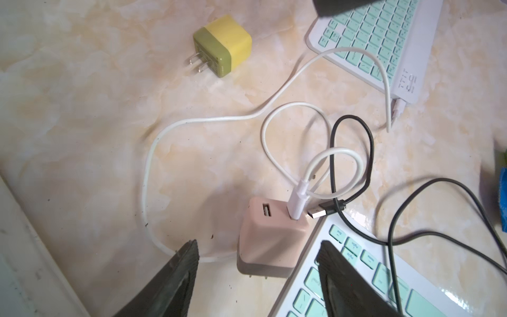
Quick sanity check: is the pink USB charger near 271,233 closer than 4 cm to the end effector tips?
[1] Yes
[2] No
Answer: [1]
